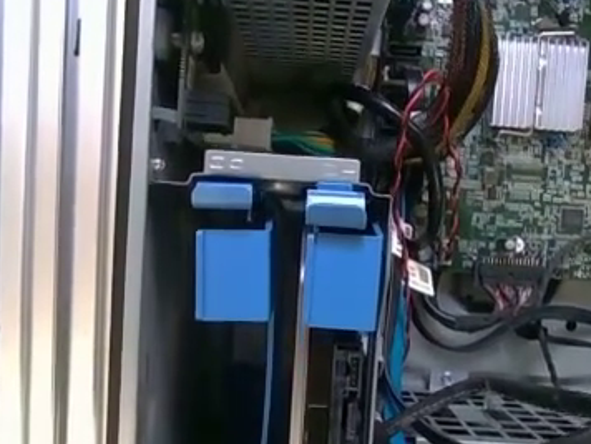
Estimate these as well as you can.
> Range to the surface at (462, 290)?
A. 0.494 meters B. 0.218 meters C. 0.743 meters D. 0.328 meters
D. 0.328 meters
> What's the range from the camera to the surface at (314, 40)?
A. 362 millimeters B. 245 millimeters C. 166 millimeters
B. 245 millimeters
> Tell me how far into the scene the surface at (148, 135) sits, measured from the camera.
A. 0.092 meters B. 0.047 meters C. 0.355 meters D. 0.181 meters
D. 0.181 meters
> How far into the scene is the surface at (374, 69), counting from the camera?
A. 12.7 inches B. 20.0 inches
A. 12.7 inches
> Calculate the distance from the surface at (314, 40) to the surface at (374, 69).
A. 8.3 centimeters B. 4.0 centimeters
A. 8.3 centimeters
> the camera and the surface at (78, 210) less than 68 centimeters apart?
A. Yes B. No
A. Yes
